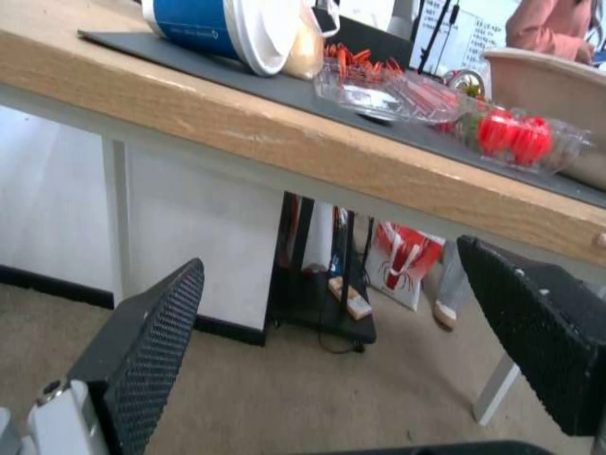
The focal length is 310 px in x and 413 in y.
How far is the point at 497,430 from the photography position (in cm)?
104.1

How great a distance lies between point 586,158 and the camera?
260 mm

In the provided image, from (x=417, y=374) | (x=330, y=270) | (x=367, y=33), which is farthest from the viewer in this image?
(x=330, y=270)

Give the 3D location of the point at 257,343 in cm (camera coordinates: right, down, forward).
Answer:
(-15.8, 27.9, 104.0)

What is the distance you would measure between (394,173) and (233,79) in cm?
11.7

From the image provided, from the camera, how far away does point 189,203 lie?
0.87 meters

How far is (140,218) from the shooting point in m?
0.89

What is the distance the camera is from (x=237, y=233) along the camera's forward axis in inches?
35.58

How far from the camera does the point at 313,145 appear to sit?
16.9cm

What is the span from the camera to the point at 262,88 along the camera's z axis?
209 millimetres

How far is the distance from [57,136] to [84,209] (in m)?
0.16

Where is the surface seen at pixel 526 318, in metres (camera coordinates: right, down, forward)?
(0.059, 0.017, 0.081)

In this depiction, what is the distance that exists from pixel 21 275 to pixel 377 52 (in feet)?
3.78

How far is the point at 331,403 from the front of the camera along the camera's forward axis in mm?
952

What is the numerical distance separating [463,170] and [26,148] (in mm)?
1068

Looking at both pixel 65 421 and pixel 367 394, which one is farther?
pixel 367 394

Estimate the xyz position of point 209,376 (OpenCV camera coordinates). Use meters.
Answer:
(-0.280, 0.320, 0.910)

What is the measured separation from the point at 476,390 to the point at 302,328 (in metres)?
0.68

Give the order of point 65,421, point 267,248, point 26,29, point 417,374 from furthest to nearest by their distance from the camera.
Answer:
point 417,374
point 267,248
point 26,29
point 65,421

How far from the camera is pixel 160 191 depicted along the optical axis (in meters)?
0.86

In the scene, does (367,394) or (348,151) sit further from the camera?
(367,394)

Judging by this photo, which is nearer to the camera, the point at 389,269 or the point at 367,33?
the point at 367,33
